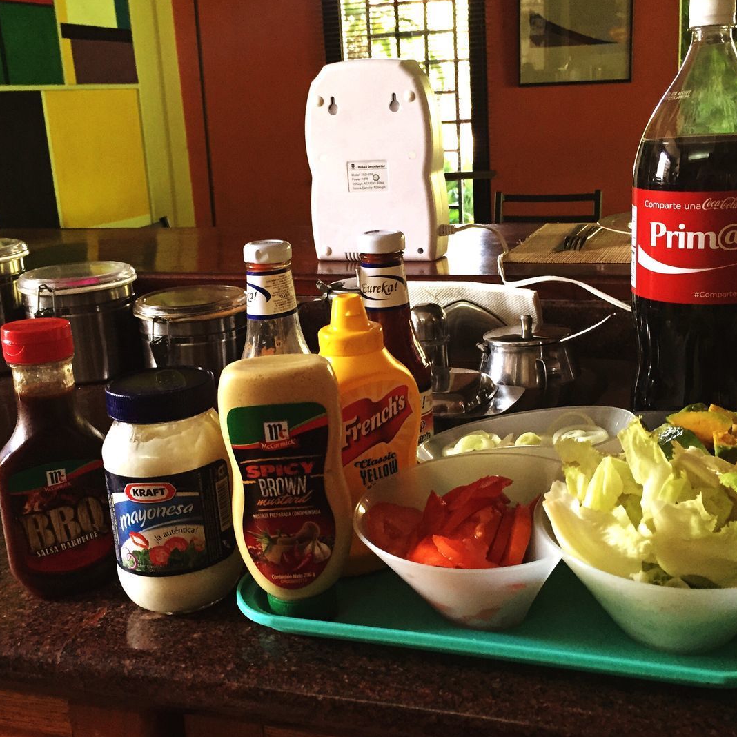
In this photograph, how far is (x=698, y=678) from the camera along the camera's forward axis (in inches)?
19.7

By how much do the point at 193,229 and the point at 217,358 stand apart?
1011 mm

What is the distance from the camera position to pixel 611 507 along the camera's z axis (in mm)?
536

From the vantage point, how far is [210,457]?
61cm

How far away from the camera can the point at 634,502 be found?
54 cm

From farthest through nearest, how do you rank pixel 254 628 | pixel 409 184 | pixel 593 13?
pixel 593 13 > pixel 409 184 > pixel 254 628

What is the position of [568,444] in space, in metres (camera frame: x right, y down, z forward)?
(0.13, 0.05, 0.58)

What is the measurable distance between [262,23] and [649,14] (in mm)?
1991

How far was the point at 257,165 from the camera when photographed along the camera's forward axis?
15.7 feet

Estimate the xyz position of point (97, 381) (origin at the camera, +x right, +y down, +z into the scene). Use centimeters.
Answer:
(-37, 2, 118)

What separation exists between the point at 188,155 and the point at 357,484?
4.42m

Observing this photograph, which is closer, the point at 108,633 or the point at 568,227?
the point at 108,633

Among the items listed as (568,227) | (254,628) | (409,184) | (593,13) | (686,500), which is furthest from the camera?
(593,13)

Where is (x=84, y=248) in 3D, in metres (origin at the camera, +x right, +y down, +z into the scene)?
(-0.55, -0.24, 1.70)

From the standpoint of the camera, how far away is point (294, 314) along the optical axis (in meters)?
0.72

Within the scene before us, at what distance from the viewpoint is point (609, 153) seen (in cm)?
431

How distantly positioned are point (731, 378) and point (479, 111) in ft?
12.4

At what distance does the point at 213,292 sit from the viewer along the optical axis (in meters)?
1.11

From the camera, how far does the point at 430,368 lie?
84cm

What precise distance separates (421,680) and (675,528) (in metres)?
0.18

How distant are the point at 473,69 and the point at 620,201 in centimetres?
101

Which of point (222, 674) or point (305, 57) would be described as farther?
point (305, 57)

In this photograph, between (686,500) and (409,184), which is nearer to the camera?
(686,500)
